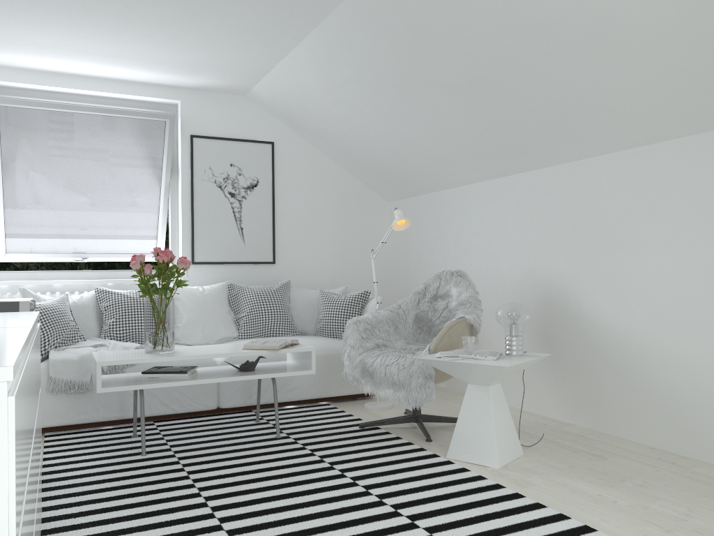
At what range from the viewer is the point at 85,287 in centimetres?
477

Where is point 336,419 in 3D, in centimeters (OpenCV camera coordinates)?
(-13, 98, 402)

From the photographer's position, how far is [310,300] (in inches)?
198

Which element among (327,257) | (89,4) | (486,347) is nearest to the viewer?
(89,4)

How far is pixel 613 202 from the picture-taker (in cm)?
354

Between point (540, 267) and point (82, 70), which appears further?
point (82, 70)

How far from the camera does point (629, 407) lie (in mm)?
3455

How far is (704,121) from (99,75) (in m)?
4.12

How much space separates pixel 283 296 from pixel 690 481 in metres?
3.10

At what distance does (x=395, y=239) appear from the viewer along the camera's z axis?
583 centimetres

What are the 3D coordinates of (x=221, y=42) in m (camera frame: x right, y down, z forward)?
(-0.90, -1.49, 4.09)

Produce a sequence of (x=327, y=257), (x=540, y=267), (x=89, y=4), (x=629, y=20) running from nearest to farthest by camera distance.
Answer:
(x=629, y=20) → (x=89, y=4) → (x=540, y=267) → (x=327, y=257)

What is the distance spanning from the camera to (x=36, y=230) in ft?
16.4

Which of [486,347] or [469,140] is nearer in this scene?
[469,140]

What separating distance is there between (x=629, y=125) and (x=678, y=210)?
51 cm

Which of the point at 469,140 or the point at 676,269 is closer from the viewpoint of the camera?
the point at 676,269

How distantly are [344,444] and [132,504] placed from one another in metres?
1.21

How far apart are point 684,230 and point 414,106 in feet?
6.06

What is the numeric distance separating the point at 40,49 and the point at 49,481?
9.49ft

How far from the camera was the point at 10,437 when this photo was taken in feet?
3.02

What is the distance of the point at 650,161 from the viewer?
10.9 feet

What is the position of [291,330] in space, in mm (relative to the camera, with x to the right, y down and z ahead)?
(-518, 490, 4858)

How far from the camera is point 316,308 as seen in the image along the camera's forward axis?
16.4 feet
